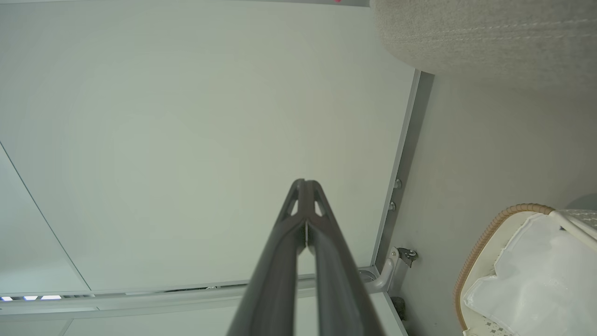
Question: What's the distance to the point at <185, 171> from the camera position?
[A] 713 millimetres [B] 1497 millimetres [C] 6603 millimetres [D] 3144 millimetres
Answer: [A]

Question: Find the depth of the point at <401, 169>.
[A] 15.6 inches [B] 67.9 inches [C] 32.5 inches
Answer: [C]

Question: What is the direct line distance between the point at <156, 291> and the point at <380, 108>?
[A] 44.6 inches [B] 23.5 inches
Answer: [A]

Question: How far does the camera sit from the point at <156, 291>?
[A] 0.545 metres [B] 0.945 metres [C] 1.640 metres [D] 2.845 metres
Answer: [B]

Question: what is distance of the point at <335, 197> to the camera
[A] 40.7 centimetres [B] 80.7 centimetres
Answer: [B]

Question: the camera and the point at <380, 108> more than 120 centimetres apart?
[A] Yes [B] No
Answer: [B]

